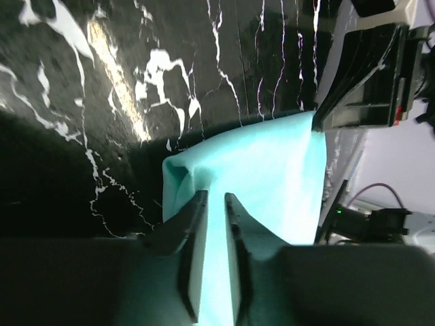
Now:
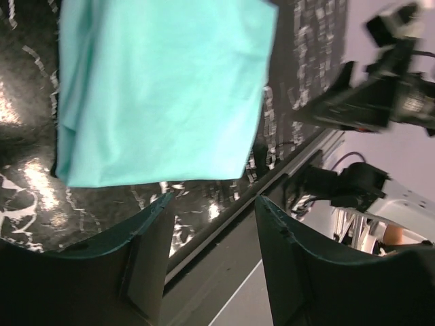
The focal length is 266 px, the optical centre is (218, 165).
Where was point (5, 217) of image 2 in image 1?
out of view
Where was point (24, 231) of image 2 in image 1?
out of view
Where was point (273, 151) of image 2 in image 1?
hidden
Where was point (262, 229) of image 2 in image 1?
on the gripper
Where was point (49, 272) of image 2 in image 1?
on the gripper
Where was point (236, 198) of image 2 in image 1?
hidden
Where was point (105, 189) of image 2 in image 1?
out of view
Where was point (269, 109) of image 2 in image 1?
hidden
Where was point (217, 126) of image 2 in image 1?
hidden
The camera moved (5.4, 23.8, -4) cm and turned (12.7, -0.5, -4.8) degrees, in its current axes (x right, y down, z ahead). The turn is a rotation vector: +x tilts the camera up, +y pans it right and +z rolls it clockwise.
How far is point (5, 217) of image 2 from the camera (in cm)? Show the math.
In image 1: out of view, so can't triangulate
Depth by eye: about 17.1 cm
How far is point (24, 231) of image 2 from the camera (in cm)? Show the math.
In image 1: out of view, so can't triangulate
Depth by eye: about 18.2 cm
